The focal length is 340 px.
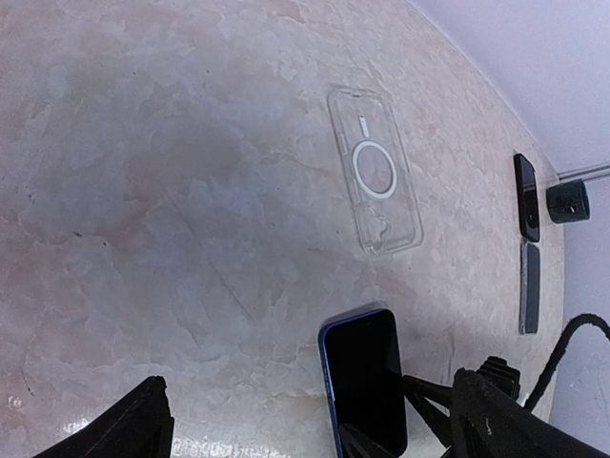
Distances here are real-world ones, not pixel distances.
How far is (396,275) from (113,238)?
231mm

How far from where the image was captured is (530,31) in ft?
1.297

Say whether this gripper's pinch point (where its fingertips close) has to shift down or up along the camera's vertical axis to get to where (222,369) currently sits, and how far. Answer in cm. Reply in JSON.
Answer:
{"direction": "down", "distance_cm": 3.9}

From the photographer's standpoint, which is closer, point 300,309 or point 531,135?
point 300,309

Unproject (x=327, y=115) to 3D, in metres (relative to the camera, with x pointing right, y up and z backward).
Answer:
(0.018, 0.097, -0.277)

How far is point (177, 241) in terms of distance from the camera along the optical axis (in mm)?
197

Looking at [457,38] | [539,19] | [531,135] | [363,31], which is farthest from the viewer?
[531,135]

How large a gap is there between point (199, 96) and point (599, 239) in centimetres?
90.5

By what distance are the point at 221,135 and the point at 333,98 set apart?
0.116m

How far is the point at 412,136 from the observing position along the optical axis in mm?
339

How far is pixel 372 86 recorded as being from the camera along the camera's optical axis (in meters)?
0.317

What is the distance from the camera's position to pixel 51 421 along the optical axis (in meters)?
0.134

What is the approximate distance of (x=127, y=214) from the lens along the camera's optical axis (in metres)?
0.182

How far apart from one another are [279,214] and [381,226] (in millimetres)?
101

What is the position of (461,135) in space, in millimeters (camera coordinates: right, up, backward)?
(207, 124, -404)

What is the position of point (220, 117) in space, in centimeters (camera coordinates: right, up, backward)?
(-6.0, 7.9, -22.4)

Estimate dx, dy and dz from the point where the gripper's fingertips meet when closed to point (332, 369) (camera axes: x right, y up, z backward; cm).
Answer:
(1.9, -5.5, -14.4)

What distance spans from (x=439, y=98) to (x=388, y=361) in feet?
1.059

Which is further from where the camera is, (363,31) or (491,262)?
(491,262)

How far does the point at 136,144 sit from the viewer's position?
0.190m

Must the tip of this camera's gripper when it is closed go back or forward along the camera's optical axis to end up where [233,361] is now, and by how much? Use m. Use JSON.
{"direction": "forward", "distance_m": 0.110}

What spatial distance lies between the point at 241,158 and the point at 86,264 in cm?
12.5

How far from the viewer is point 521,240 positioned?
47.3cm

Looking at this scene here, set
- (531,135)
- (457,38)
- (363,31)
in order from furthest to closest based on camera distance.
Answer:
(531,135)
(457,38)
(363,31)

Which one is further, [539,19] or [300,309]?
[539,19]

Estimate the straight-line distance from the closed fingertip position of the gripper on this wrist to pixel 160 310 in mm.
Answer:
126

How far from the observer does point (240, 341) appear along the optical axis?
0.209 meters
